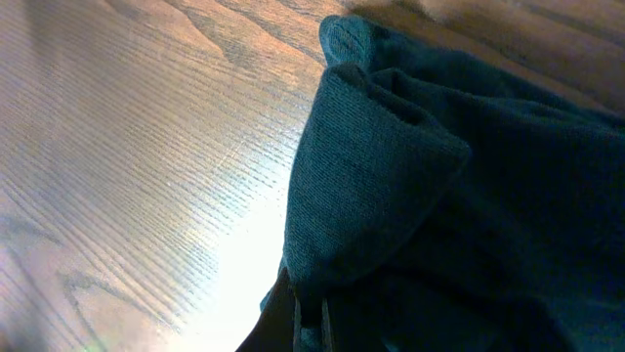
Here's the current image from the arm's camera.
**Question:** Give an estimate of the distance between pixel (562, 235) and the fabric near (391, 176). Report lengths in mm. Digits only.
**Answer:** 79

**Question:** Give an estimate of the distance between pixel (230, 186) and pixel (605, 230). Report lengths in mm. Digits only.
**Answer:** 162

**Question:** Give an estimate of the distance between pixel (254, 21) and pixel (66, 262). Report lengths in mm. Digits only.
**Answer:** 239

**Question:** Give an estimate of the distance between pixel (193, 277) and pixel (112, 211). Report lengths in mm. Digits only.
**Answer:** 76

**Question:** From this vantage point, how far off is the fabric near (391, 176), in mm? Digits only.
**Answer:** 83

